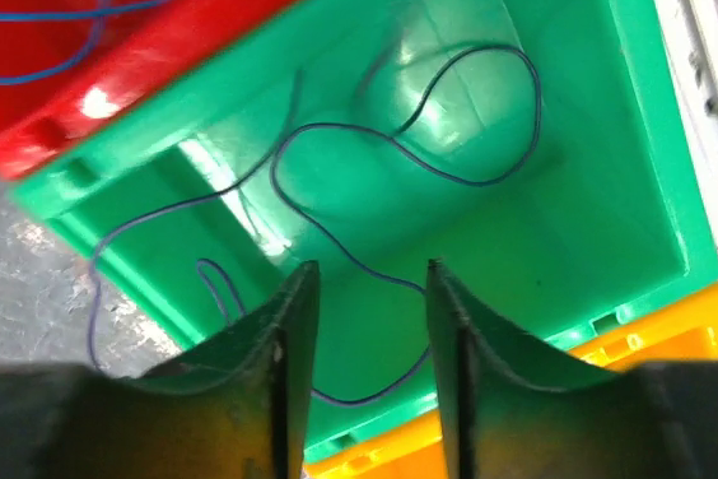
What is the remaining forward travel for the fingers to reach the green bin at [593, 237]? Roughly 1.6 cm ahead of the tips.
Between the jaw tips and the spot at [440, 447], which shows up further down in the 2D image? The spot at [440, 447] is further down in the 2D image.
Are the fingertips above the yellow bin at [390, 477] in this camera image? Yes.
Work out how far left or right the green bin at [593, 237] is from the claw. 7.3 cm to the right, roughly.
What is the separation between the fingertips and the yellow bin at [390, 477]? Around 15.0 cm, I'd say.
